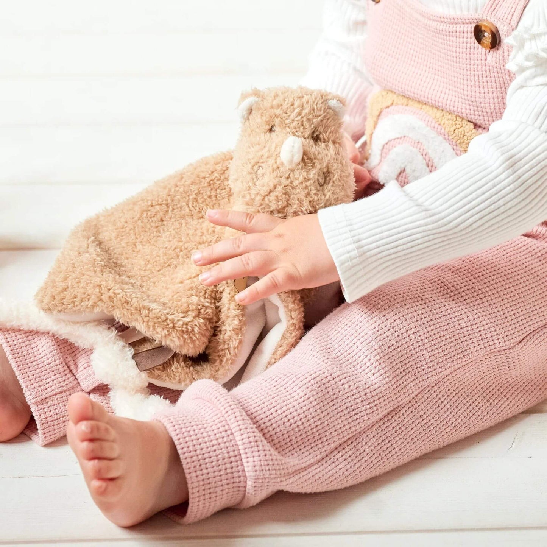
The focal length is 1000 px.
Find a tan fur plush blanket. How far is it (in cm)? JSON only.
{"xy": [176, 225], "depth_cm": 76.9}
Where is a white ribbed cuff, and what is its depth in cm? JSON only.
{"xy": [376, 234], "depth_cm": 70.3}
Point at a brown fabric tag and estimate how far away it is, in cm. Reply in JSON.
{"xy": [152, 357], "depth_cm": 71.9}
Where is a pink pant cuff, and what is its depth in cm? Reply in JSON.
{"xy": [206, 449], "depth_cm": 64.3}
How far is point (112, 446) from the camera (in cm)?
61.2
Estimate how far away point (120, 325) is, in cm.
73.3
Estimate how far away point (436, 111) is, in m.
0.825
